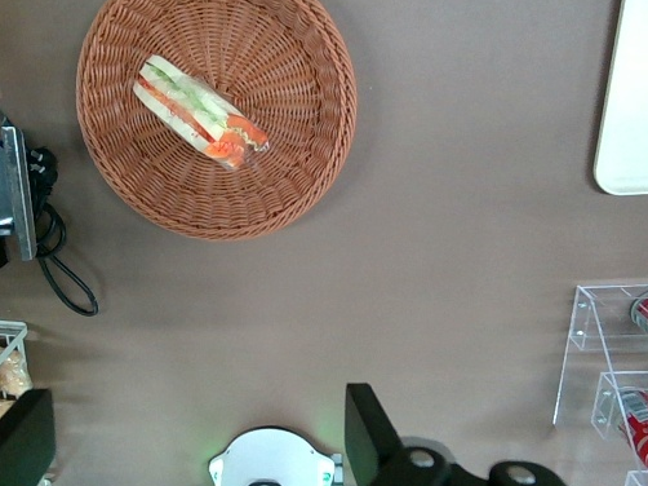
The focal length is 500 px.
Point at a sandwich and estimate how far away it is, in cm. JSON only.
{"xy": [202, 110], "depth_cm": 46.4}
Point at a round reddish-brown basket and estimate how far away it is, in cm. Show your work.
Pixel: (296, 163)
Endpoints: (76, 95), (356, 95)
Size in the image = 356 − 76 = 280 px
Actual size ≈ 29.1 cm
Distance = focal length × actual size ÷ size in the image = 500 × 29.1 ÷ 280 = 52.0 cm
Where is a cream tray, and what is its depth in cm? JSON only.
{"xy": [647, 71], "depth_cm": 52.8}
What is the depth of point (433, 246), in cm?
61.8
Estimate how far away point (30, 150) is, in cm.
58.3
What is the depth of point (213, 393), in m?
0.722
